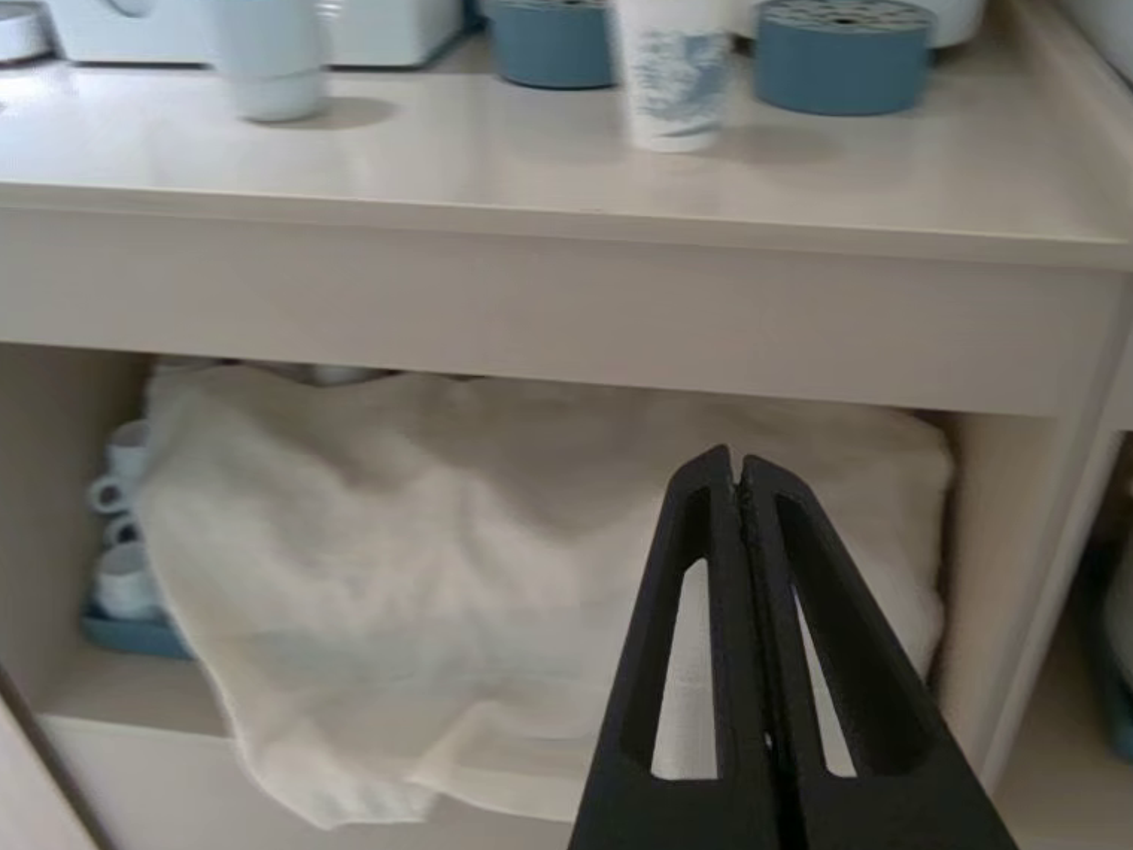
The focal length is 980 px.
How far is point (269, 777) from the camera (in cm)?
84.7
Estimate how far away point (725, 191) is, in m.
0.531
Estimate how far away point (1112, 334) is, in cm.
51.0
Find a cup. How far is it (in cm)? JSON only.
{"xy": [676, 63], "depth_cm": 54.1}
